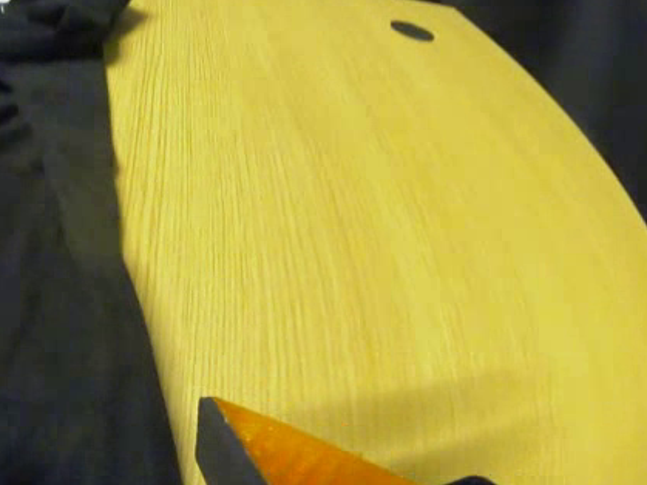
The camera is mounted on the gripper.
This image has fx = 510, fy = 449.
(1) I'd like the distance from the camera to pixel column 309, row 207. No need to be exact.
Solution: Maybe 0.27 m.
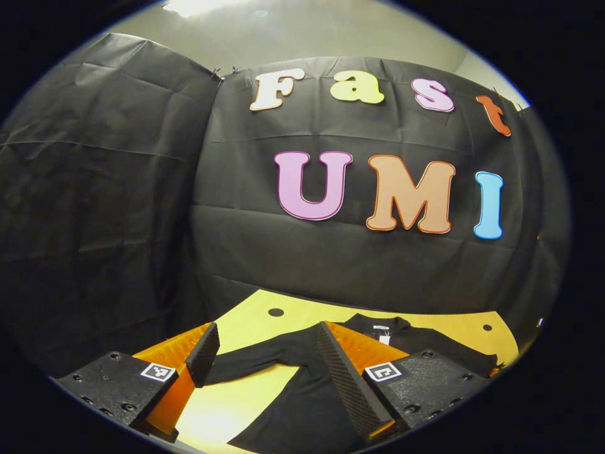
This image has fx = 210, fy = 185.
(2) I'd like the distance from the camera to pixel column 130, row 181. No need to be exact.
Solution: Maybe 0.51 m.
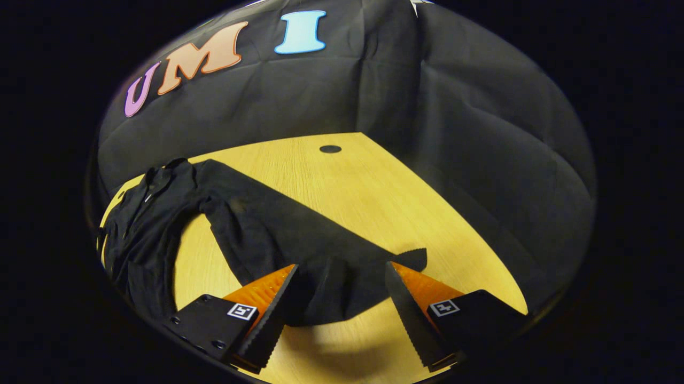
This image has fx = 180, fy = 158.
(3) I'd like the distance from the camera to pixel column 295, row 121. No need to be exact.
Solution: Maybe 0.48 m.
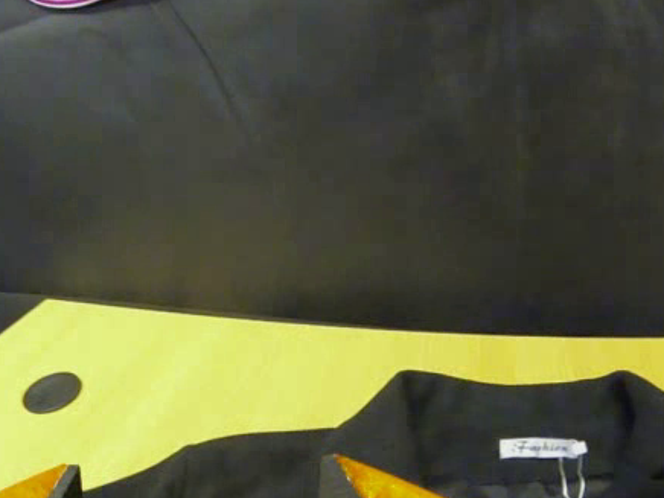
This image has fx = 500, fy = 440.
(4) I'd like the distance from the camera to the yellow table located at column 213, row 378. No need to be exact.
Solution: Maybe 0.33 m.
